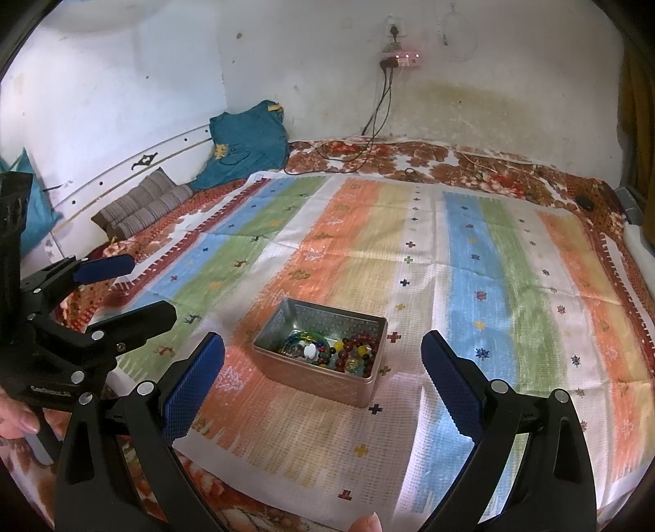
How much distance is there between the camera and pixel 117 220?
65.1 cm

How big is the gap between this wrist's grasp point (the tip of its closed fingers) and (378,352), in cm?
14.7

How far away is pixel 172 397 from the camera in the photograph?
6.4 cm

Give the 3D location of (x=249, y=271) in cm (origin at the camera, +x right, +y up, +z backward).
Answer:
(-15.2, -0.6, -48.1)

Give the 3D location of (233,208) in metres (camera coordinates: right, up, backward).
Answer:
(-0.293, 0.185, -0.738)

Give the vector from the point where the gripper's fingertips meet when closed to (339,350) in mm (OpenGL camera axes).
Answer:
(15, -74, -194)

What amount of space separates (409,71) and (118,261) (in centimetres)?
111.4

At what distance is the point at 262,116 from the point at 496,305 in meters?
1.26

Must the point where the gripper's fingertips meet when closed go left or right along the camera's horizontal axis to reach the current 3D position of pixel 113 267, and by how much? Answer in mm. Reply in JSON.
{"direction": "left", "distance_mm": 178}

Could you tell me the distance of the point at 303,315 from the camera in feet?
1.12

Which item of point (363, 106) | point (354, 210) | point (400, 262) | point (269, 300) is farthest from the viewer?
point (363, 106)

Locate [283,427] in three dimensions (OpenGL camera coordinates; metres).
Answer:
(-0.049, -0.181, -0.242)

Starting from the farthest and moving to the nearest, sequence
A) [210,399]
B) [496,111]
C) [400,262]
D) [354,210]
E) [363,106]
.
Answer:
1. [363,106]
2. [496,111]
3. [354,210]
4. [400,262]
5. [210,399]

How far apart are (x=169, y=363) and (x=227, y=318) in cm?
12.4

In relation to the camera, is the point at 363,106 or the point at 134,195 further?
the point at 363,106

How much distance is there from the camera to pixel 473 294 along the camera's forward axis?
378 mm

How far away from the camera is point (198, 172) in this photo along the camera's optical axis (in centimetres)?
106.9

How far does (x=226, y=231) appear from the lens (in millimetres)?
622

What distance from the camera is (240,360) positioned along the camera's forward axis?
323mm

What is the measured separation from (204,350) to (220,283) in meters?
0.40

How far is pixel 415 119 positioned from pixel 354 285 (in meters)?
0.87

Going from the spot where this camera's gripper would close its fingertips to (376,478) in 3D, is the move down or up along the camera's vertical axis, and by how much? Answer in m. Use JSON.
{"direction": "down", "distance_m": 0.176}

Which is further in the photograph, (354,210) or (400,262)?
(354,210)

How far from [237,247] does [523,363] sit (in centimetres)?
59.9

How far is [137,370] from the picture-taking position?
0.949ft

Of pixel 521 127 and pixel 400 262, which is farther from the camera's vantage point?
pixel 521 127

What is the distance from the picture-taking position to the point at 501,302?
354 mm
